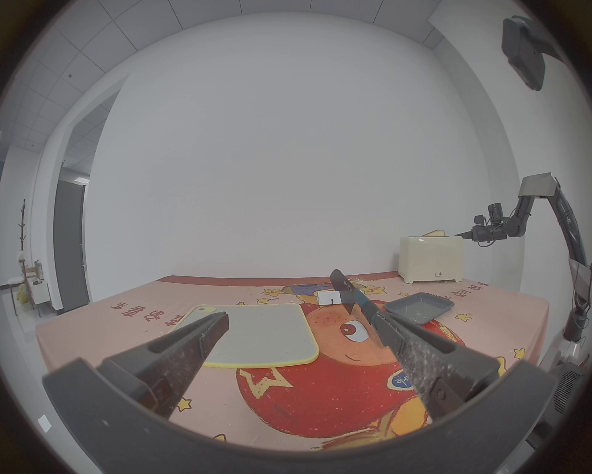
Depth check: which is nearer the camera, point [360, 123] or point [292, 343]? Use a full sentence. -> Between point [360, 123] and point [292, 343], the one that comes first in depth is point [292, 343].
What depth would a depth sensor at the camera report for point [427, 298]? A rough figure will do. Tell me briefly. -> The depth at point [427, 298] is 322 mm.
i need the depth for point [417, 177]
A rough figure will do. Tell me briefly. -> The depth of point [417, 177] is 661 mm.
